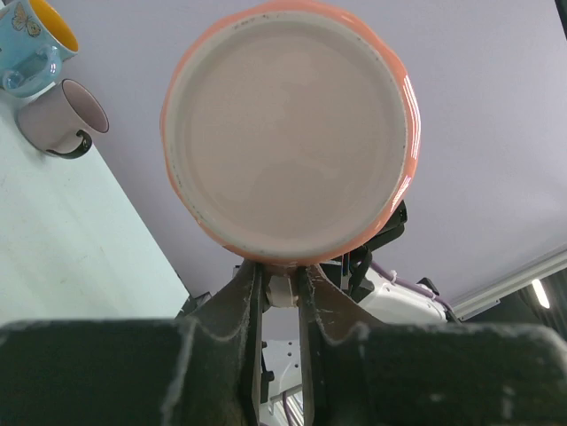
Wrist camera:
<question>Along the approach direction, how far must the gripper still advance to reach the pink mug located at [290, 122]?</question>
<answer>0.9 cm</answer>
<question>Sideways, where's the pink mug located at [290, 122] compared to the fingertips?</question>
<answer>0.3 cm right</answer>
